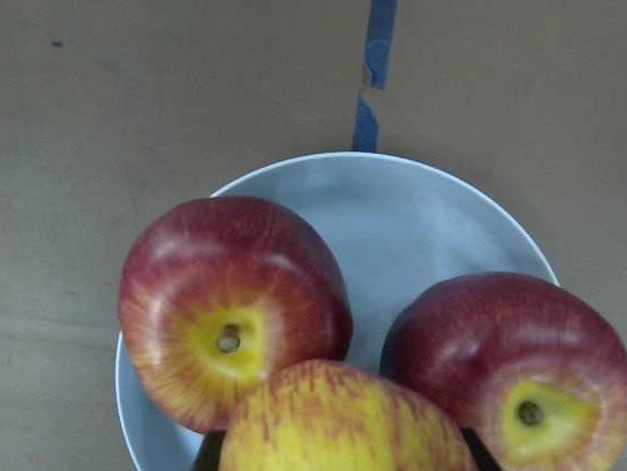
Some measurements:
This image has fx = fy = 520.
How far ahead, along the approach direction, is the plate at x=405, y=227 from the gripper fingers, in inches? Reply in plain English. Looking down the gripper's axis, the fingertips are behind the plate at x=405, y=227 by 2.1 inches.
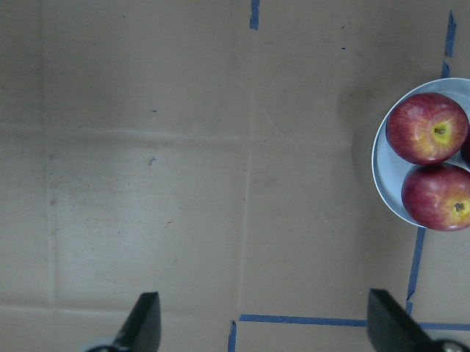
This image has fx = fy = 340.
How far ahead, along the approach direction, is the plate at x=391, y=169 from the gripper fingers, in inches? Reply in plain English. Looking down the gripper's axis, the fingertips are behind the plate at x=391, y=169 by 10.4 inches.
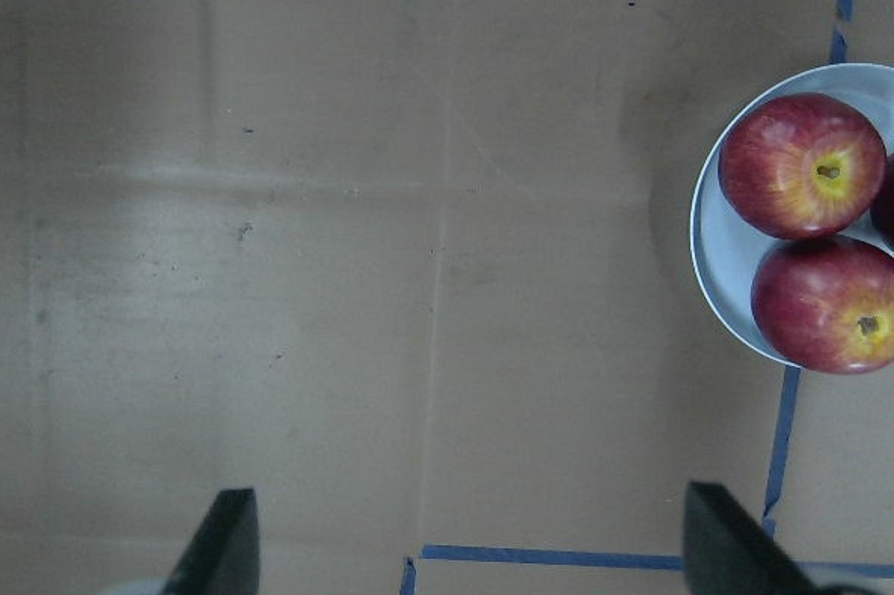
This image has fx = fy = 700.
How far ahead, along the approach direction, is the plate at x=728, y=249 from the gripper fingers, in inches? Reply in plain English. Looking down the gripper's axis, the fingertips are behind the plate at x=728, y=249 by 10.5 inches.
